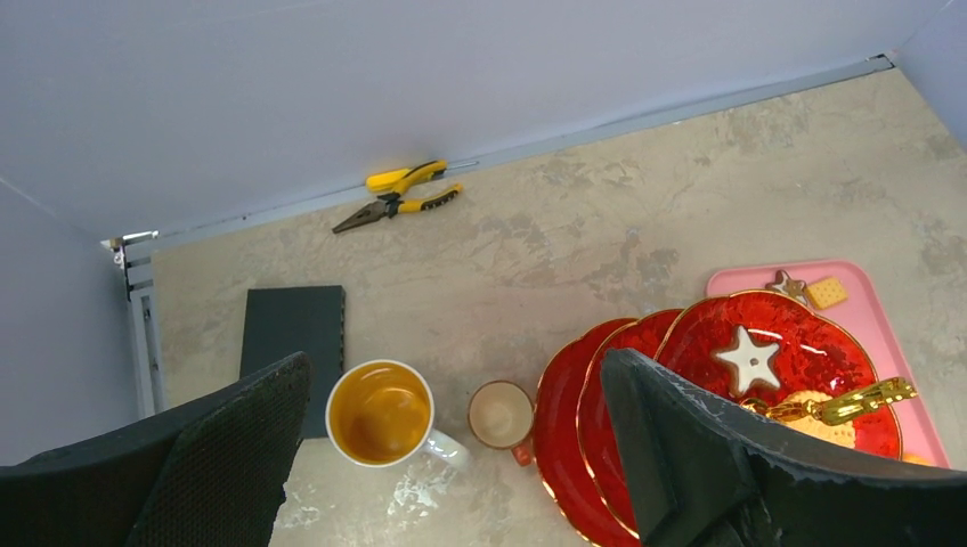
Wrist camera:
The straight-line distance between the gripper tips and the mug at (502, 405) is 38.2 centimetres.
